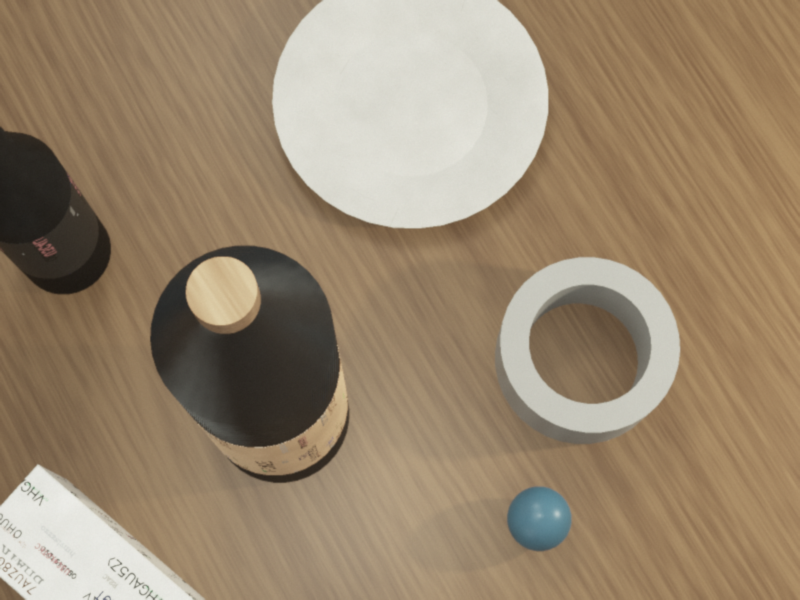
Give me the range from the camera to the bottle at pixel (254, 360). [inches] Round it. Answer: 24
Give me the depth of the ball at pixel (539, 518). [inches] Round it. Answer: 32
Give the depth of the plate at pixel (410, 107) relative to the camera. [inches] Round it. Answer: 36
please estimate depth for the point at (137, 578)
[inches] Round it. Answer: 30
Camera-to-point at (324, 70) range? [inches] Round it. Answer: 36
